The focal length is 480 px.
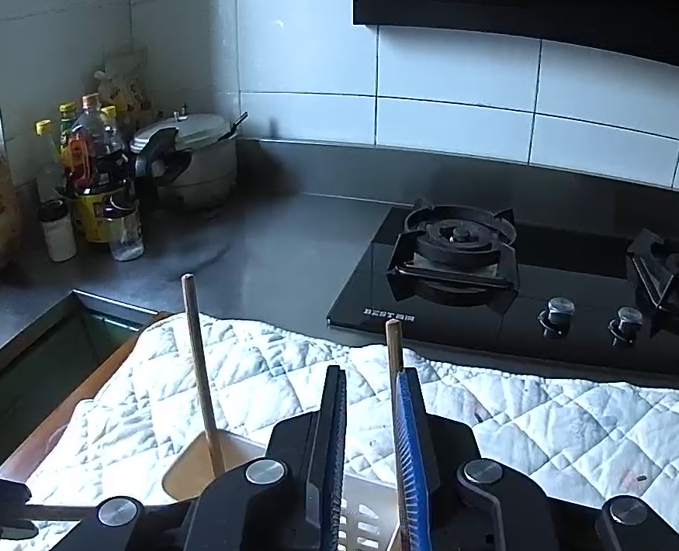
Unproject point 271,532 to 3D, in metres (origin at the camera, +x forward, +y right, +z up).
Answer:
(0.069, -0.011, -0.041)

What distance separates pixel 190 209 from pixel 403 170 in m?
0.46

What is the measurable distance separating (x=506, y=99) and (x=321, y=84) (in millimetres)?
395

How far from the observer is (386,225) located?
0.92 metres

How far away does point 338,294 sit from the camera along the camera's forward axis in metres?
0.72

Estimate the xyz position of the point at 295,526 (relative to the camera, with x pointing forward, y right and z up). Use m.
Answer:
(0.070, -0.008, -0.041)

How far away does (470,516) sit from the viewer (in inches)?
2.81

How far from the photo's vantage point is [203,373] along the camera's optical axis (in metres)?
0.27

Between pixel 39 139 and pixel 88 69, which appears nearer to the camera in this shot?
pixel 39 139

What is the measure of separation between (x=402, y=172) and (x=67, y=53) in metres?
0.81

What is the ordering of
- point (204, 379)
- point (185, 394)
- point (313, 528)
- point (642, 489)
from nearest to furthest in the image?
point (313, 528)
point (204, 379)
point (642, 489)
point (185, 394)

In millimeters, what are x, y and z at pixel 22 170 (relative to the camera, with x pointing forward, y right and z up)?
(831, -674, 216)

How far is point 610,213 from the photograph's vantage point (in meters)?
0.88

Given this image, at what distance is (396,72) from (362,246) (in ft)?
1.25

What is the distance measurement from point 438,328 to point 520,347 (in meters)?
0.12

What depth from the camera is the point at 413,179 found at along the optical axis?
3.259 ft

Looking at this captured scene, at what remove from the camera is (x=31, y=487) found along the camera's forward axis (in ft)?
1.22

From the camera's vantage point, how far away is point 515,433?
438mm

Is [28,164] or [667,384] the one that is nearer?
[667,384]

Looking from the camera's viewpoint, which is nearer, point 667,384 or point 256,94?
point 667,384

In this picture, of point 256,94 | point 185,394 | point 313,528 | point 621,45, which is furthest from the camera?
point 256,94

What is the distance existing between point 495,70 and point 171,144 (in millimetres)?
656

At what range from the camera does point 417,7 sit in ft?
2.57
